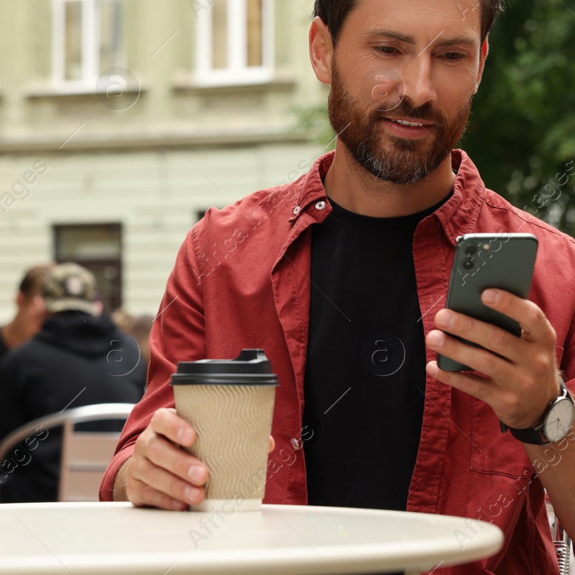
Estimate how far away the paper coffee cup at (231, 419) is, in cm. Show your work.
Edges: (220, 359), (244, 510)
Real size ≈ 19.0 cm
Size in pixels = √((244 - 220)² + (510 - 359)²) = 153 px
Focal length ≈ 1140 px
Distance from the camera = focal length × real size / size in pixels = 1140 × 19.0 / 153 = 141.6 cm
